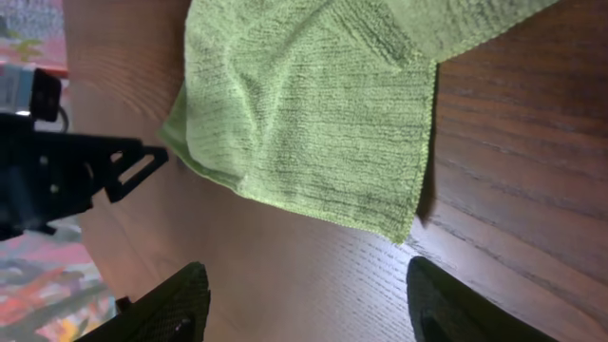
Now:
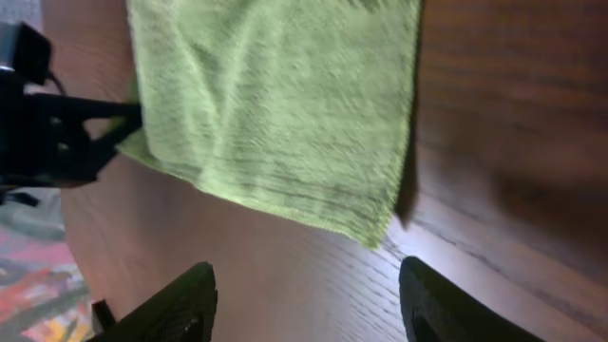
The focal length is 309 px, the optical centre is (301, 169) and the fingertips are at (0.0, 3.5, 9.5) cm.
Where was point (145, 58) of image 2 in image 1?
[196, 84]
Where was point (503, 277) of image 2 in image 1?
[500, 263]
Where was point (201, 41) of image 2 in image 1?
[249, 72]
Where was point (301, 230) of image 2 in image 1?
[335, 230]
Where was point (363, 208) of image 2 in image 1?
[391, 212]
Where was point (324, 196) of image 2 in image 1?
[357, 202]
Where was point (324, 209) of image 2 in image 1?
[357, 213]
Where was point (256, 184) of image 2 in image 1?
[296, 192]
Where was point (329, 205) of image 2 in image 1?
[361, 210]
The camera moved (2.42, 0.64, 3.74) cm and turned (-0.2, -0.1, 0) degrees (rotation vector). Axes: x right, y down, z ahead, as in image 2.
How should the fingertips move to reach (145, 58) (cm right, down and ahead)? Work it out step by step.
Match in image 1: (196, 84)
Lens distortion: small
Without the rotation = (196, 84) rotated by (0.2, 0.1, 0) degrees = (197, 83)
Parallax in x = 197 - 145 = 52 px
Pixels from centre = 197 - 301 = -104 px
Depth = (focal length · move right - pixels from centre · move ahead) / parallax = (309 · 2.42 - (-104) · 3.74) / 52 = (747.78 - (-388.96)) / 52 = 1136.74 / 52 = 21.9 cm
Right of the camera = (x - centre x) · depth / focal length = (145 - 301) · 21.9 / 309 = -11.1 cm
Down from the camera = (y - centre y) · depth / focal length = (58 - 169) · 21.9 / 309 = -7.9 cm
From the fingertips = (right, down, depth) - fingertips = (-11.1, -7.9, 21.9) - (0.0, 3.5, 9.5) = (-11.1, -11.4, 12.4) cm
Would closing now pinch that exact spot? no
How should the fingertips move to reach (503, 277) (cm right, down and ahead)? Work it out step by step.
Match in image 1: (500, 263)
Lens distortion: small
Without the rotation = (500, 263) rotated by (0.2, 0.1, 0) degrees = (501, 262)
Parallax in y = 262 - 277 = -15 px
Pixels from centre = 262 - 169 = 93 px
Depth = (focal length · move down - pixels from centre · move ahead) / parallax = (309 · 0.64 - 93 · 3.74) / (-15) = (197.76 - 347.82) / (-15) = -150.06 / (-15) = 10.0 cm
Right of the camera = (x - centre x) · depth / focal length = (503 - 301) · 10.0 / 309 = 6.5 cm
Down from the camera = (y - centre y) · depth / focal length = (277 - 169) · 10.0 / 309 = 3.5 cm
From the fingertips = (right, down, depth) - fingertips = (6.5, 3.5, 10.0) - (0.0, 3.5, 9.5) = (6.5, 0.0, 0.5) cm
Would closing now pinch that exact spot? no
